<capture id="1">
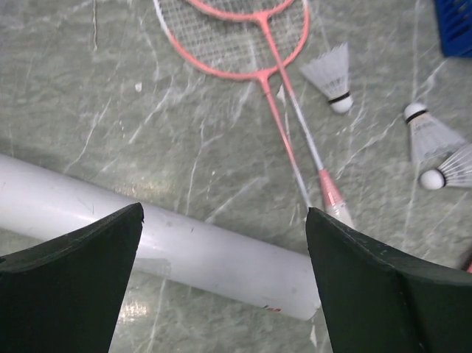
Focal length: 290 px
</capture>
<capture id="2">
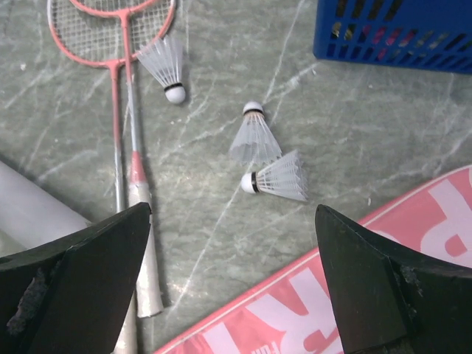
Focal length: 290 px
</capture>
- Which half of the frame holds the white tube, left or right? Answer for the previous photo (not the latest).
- Left.
